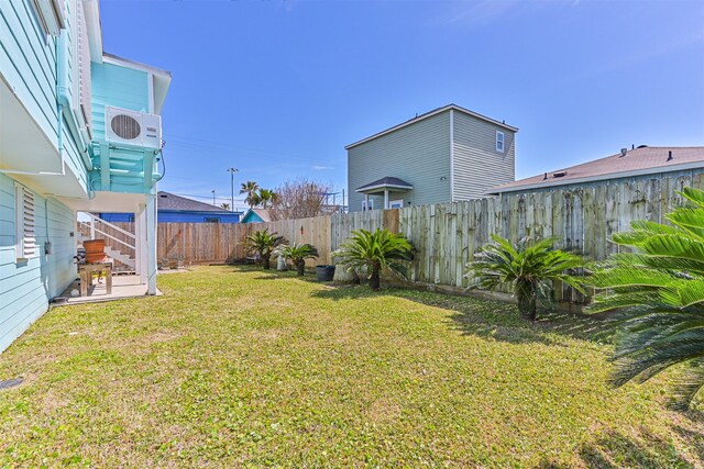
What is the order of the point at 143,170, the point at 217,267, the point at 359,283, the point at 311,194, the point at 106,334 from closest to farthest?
1. the point at 106,334
2. the point at 143,170
3. the point at 359,283
4. the point at 217,267
5. the point at 311,194

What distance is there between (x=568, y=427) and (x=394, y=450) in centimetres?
113

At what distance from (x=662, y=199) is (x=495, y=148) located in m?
11.3

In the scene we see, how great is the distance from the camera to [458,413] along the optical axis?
2164mm

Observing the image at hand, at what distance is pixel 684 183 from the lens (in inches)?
142

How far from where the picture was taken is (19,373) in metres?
2.87

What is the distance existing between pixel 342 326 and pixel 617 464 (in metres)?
2.95

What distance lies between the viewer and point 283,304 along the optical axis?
559 cm

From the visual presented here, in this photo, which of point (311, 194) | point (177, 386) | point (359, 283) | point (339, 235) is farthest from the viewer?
point (311, 194)

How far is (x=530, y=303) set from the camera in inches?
168

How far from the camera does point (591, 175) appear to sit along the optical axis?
10219 millimetres

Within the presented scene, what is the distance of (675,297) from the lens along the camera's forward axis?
4.47ft

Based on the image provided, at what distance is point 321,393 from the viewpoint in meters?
2.44

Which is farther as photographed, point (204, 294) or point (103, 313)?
point (204, 294)

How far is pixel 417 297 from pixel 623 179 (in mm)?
8296

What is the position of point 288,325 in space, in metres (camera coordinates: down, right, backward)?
(1.23, -0.85, -4.29)

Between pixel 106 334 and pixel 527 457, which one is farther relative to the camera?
pixel 106 334

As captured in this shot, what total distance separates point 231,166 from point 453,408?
121ft

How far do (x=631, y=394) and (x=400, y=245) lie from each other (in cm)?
455

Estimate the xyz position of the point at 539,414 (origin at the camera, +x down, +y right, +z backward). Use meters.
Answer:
(1.21, 1.26, -2.14)

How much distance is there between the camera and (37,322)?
4578mm

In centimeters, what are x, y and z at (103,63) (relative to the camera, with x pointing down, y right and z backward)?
(-330, -477, -614)

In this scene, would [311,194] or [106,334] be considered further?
[311,194]
